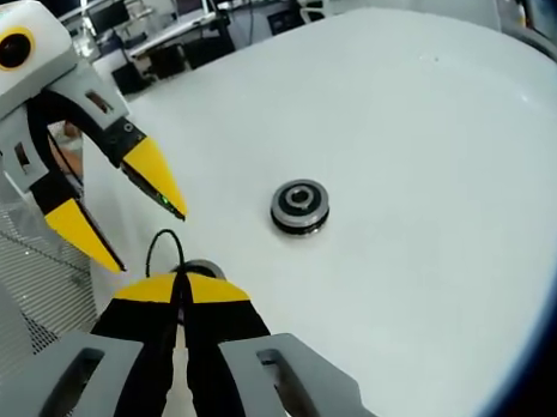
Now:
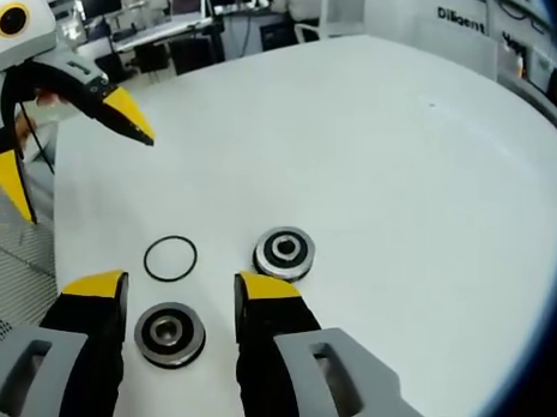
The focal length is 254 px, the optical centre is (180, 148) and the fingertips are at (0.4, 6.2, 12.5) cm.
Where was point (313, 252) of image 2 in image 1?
[327, 199]
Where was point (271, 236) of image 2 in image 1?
[284, 190]
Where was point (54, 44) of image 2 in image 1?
[72, 64]
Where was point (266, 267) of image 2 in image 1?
[282, 217]
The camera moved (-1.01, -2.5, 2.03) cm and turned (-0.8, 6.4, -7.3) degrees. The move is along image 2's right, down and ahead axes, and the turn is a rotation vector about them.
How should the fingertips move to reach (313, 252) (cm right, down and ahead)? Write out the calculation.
Same point in image 1: (327, 199)
Lens distortion: too large to triangulate
Depth by eye ~ 14.3 cm
Right of the camera ~ 8.9 cm
Down from the camera ~ 6.9 cm
Offset = (right, down, depth) - fingertips = (8.9, 6.9, 14.3) - (0.4, 6.2, 12.5) = (8.5, 0.7, 1.8) cm
Between the fingers? no
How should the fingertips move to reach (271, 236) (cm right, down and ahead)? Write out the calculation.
Same point in image 1: (284, 190)
Lens distortion: too large to triangulate
Depth by eye ~ 16.2 cm
Right of the camera ~ 6.4 cm
Down from the camera ~ 6.2 cm
Offset = (right, down, depth) - fingertips = (6.4, 6.2, 16.2) - (0.4, 6.2, 12.5) = (6.0, 0.0, 3.7) cm
Between the fingers? no
